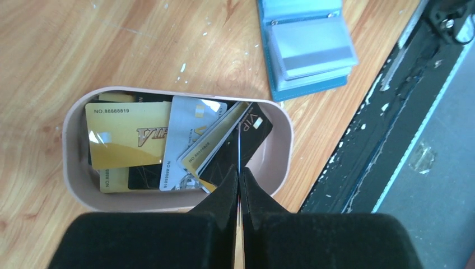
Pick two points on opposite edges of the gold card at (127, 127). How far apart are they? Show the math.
Real size ≈ 5.3 cm
Edge pixels: (127, 103), (129, 166)
Size in the image = √((129 − 127)² + (166 − 103)²) = 63 px
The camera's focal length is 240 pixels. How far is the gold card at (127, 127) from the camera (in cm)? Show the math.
Depth = focal length × real size ÷ size in the image = 240 × 5.3 ÷ 63 = 20.2 cm
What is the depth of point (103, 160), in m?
0.196
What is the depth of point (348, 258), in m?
0.030
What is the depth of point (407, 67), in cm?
33.4
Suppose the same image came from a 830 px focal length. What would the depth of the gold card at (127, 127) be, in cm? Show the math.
Depth = focal length × real size ÷ size in the image = 830 × 5.3 ÷ 63 = 69.8 cm
